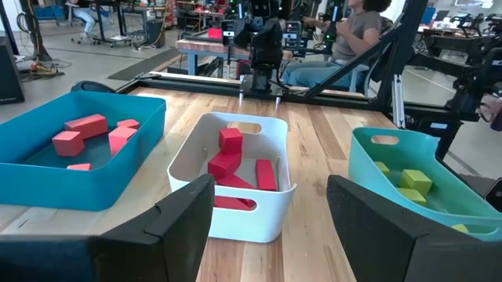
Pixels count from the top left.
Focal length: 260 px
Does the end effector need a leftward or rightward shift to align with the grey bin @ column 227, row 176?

For the grey bin @ column 227, row 176, it's left.

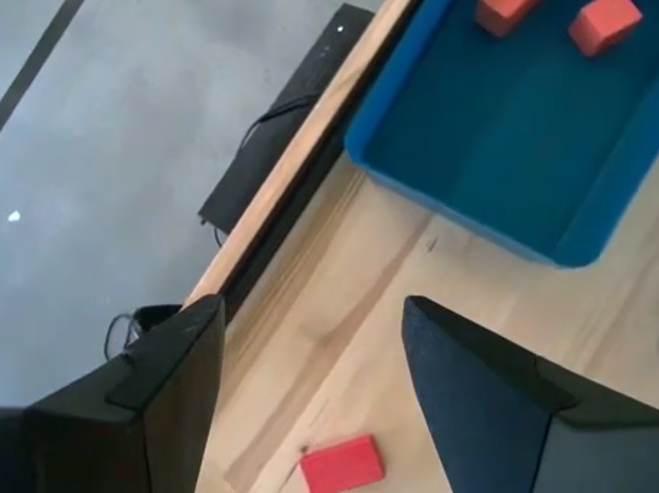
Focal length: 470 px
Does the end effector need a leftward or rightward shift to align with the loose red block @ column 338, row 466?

For the loose red block @ column 338, row 466, it's right.

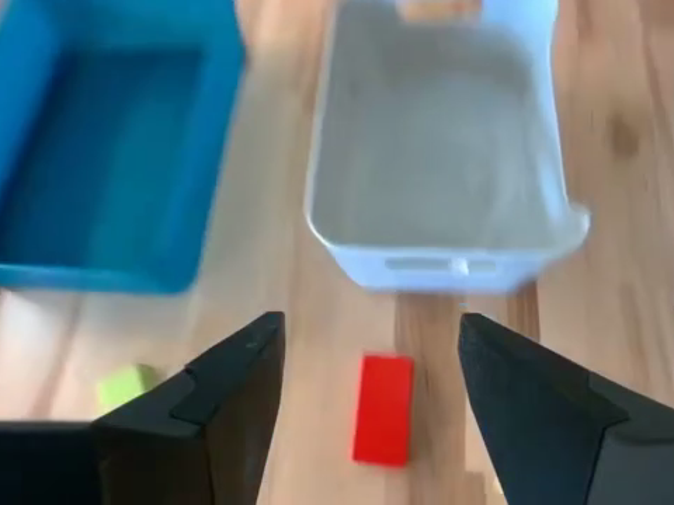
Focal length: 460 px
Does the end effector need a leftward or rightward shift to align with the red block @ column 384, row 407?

For the red block @ column 384, row 407, it's right.

